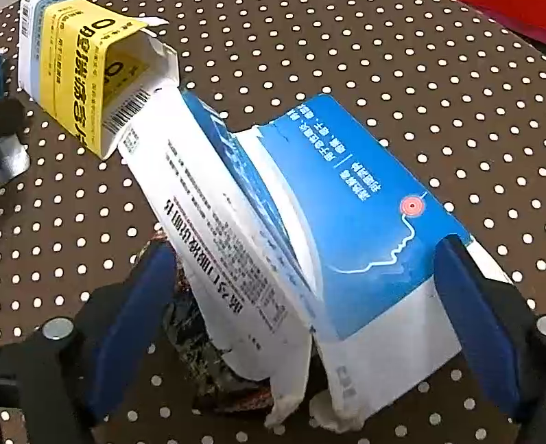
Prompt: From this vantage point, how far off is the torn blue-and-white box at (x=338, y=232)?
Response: 14.1 cm

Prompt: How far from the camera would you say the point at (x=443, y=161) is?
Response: 15.9 cm

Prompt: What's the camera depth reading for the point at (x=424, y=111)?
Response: 17.2 cm

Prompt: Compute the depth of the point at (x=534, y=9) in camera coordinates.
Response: 91.0 cm

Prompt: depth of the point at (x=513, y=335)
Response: 7.6 cm

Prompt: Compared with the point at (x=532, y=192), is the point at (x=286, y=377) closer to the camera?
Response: yes

